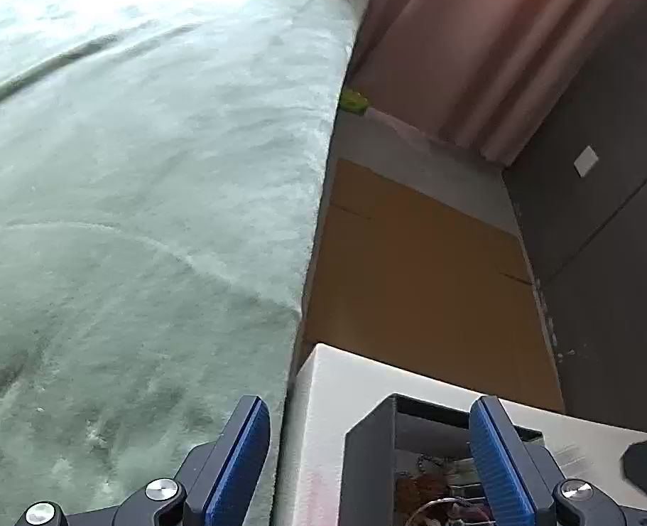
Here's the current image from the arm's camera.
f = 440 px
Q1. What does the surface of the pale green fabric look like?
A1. It looks soft and plush, with a slight sheen and some creases.

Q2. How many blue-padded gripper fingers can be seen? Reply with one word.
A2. Two

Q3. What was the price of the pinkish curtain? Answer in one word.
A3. Unknown

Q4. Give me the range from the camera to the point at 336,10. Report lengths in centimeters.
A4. Its depth is about 90.6 centimeters.

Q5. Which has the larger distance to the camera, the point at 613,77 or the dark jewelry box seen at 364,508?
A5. The more distant is the point at 613,77.

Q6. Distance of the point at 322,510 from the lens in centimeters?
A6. Maybe 20.8 centimeters.

